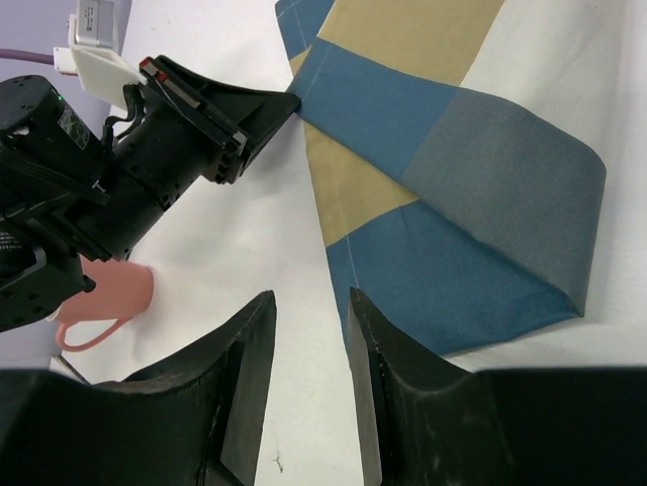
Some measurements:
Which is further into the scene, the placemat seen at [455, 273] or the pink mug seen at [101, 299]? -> In this photo, of the placemat seen at [455, 273] and the pink mug seen at [101, 299], the more distant one is the pink mug.
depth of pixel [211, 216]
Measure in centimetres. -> The camera sees pixel [211, 216] at a depth of 43.1 cm.
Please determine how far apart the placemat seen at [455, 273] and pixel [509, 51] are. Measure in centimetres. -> The distance separating the placemat seen at [455, 273] and pixel [509, 51] is roughly 13.7 cm.
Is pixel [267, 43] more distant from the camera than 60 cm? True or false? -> False.
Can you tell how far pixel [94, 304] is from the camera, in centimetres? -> Pixel [94, 304] lies at roughly 45.2 cm from the camera.
